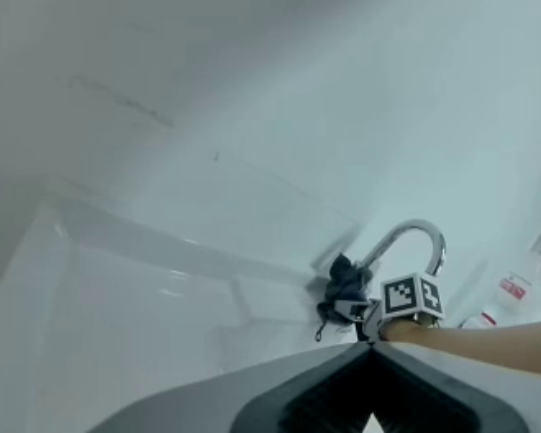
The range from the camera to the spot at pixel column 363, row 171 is 44.8 cm.
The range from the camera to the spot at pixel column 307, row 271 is 52.0 cm.
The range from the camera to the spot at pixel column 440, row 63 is 37.2 cm.
